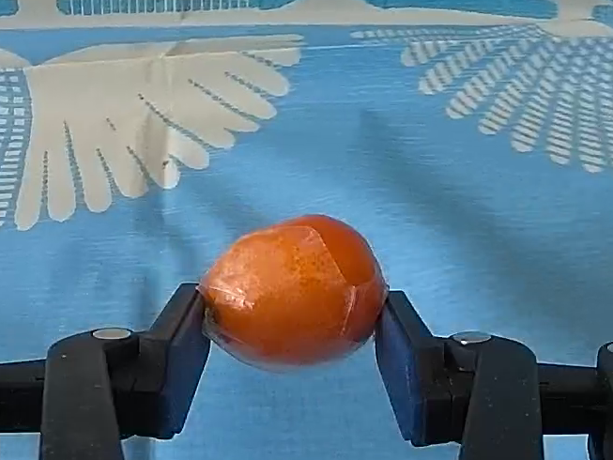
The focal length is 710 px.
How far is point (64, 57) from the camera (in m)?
0.336
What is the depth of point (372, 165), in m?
0.275
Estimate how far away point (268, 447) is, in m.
0.183
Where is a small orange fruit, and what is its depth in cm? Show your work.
Location: (297, 292)
Edge pixels: (209, 319), (379, 269)
Size in the image = √((379 − 209)² + (319 − 269)²) = 177 px
Real size ≈ 3.3 cm
Distance = focal length × real size / size in the image = 710 × 3.3 / 177 = 13.2 cm
